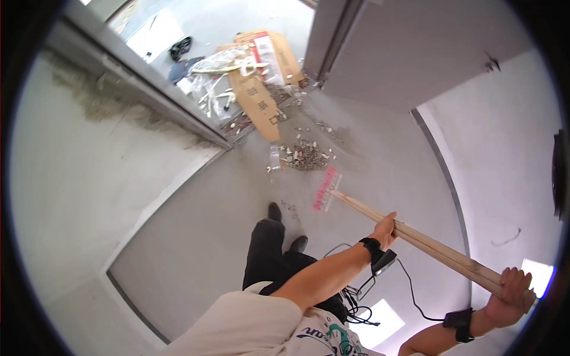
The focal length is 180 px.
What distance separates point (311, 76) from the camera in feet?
4.102

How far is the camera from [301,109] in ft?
4.230

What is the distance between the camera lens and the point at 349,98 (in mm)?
1238

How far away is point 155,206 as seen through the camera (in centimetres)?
100.5

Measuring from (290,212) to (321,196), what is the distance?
0.262 metres

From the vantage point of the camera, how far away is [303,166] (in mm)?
1276

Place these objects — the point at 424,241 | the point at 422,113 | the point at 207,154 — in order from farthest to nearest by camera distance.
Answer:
the point at 422,113 → the point at 207,154 → the point at 424,241

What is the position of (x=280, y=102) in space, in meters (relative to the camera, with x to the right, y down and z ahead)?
(-0.058, -0.547, 1.267)

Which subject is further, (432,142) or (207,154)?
(432,142)

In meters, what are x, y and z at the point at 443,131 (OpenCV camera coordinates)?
(1.351, -0.393, 1.126)

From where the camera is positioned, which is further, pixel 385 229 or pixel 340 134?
pixel 340 134

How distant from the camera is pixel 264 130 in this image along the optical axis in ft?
4.107

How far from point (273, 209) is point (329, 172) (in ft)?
1.463

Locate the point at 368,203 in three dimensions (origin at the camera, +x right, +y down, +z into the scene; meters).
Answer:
(0.673, 0.223, 1.430)

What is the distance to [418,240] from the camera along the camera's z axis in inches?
13.25

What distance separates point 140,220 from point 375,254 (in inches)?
58.06

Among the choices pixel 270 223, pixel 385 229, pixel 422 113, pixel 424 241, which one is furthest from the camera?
pixel 422 113

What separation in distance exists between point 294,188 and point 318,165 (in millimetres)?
231

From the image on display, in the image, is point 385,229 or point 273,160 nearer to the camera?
point 385,229

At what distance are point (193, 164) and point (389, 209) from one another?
1.628 meters

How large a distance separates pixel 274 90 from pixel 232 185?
761 mm

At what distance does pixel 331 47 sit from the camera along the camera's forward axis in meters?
0.842

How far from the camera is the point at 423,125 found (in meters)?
1.278
